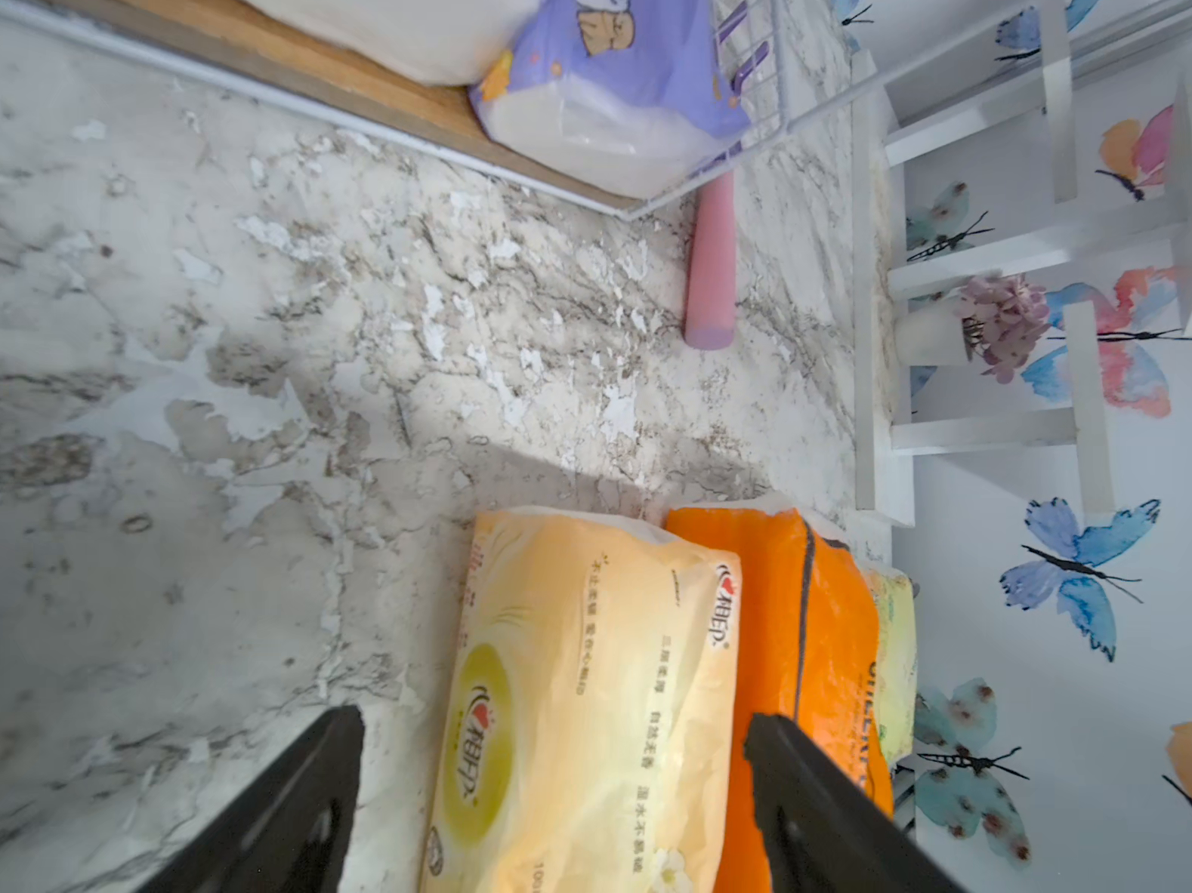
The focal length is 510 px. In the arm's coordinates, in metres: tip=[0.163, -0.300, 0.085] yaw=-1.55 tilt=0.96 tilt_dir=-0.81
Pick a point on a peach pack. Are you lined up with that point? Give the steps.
Peach pack: at (575, 694)
Going straight down, the gripper lands at: (364, 660)
Gap right in the picture ≈ 0.033 m
Gap up in the picture ≈ -0.006 m
Picture right, in the arm's axes = (cos(yaw), sin(yaw)) = (cos(-1.55), sin(-1.55)) = (0.021, -1.000)
Picture up, in the arm's axes = (-sin(yaw), cos(yaw)) = (1.000, 0.021)
Move = gap right × picture right + gap up × picture up = 0.033 × (0.021, -1.000) + (-0.006) × (1.000, 0.021) = (-0.005, -0.033) m
New position = tip + move = (0.163, -0.300) + (-0.005, -0.033) = (0.158, -0.333) m
Distance to move = √((-0.005)² + (-0.033)²) = 0.033 m
Lined up (within 0.02 m)? 0.033 ≥ 0.02, so no
